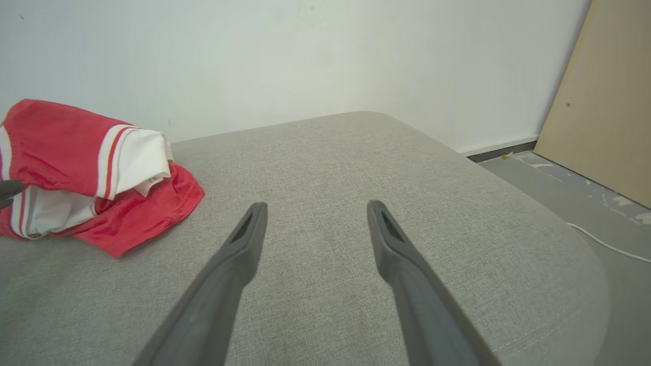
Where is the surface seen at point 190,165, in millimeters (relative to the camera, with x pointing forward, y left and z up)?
(353, 192, 53)

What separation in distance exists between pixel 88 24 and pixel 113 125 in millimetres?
402

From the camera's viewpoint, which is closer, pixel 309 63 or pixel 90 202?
pixel 90 202

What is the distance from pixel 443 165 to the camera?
0.338m

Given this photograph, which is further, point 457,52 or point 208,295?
point 457,52

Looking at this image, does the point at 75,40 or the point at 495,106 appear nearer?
the point at 75,40

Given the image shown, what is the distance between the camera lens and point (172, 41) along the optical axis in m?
0.518

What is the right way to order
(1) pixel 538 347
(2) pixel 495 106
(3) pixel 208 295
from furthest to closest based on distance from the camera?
(2) pixel 495 106 → (1) pixel 538 347 → (3) pixel 208 295

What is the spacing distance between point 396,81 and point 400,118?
10.7 centimetres

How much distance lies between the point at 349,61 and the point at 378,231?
2.145 ft

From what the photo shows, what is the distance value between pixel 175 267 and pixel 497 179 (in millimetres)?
374

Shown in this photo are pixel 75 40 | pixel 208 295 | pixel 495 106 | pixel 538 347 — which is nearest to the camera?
pixel 208 295

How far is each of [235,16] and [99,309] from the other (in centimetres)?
58.9

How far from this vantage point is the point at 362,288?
0.205 m

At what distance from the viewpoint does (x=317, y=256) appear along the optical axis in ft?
0.736

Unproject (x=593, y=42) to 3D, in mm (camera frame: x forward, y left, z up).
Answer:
(692, -805, 481)

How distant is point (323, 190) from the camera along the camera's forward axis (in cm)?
29.0

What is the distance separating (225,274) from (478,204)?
279 millimetres

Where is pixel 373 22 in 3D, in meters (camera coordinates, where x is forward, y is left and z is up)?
(0.596, -0.114, 0.438)

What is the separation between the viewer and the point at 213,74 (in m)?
0.571

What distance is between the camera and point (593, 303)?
0.196 metres

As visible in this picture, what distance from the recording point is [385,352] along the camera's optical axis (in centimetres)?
17.6

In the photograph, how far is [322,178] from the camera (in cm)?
31.0
